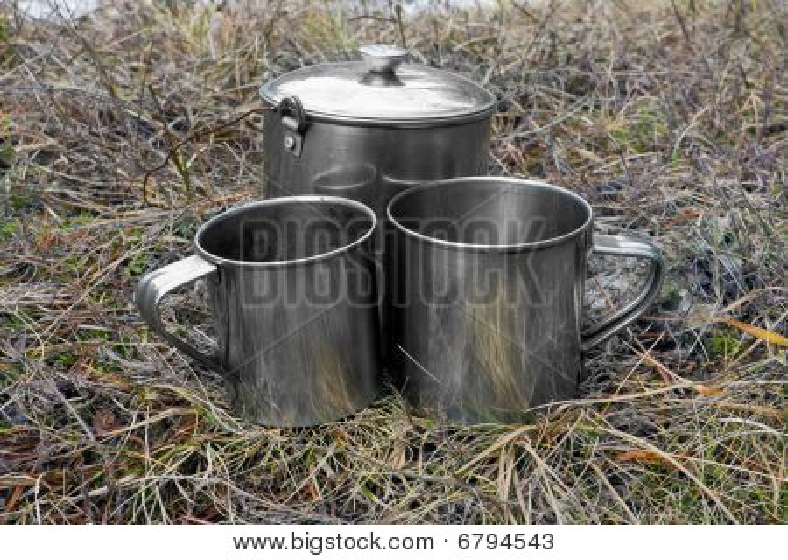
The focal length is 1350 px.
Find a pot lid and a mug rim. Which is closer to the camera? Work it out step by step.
Pot lid: pixel (382, 91), depth ~ 61.7 cm
Mug rim: pixel (484, 245), depth ~ 55.1 cm
Comparison: 55.1 < 61.7
Closer: mug rim
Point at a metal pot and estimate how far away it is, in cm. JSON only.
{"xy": [372, 128], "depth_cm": 59.5}
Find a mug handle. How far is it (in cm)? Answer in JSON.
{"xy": [641, 298], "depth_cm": 60.3}
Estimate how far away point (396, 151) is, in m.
0.601
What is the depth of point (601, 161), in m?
0.800
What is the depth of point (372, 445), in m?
0.590
